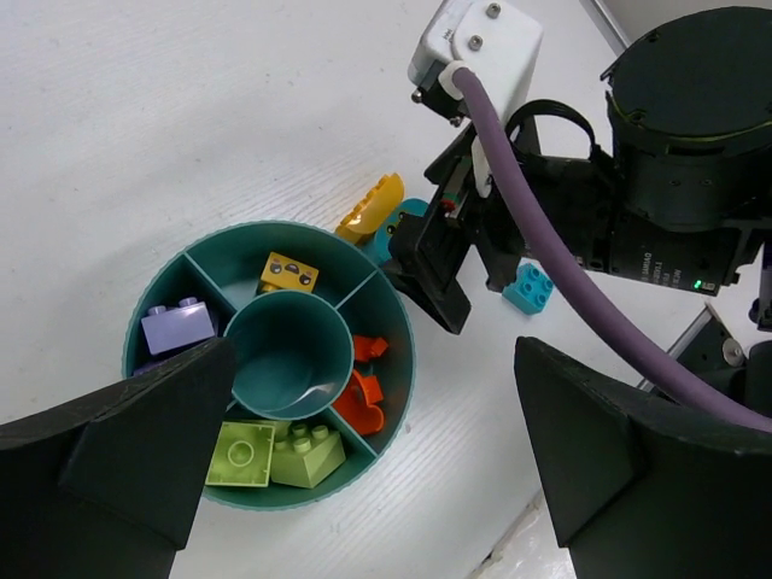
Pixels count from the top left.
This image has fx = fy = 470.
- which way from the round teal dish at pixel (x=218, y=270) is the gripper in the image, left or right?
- right
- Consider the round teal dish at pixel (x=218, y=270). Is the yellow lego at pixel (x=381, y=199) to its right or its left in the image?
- right
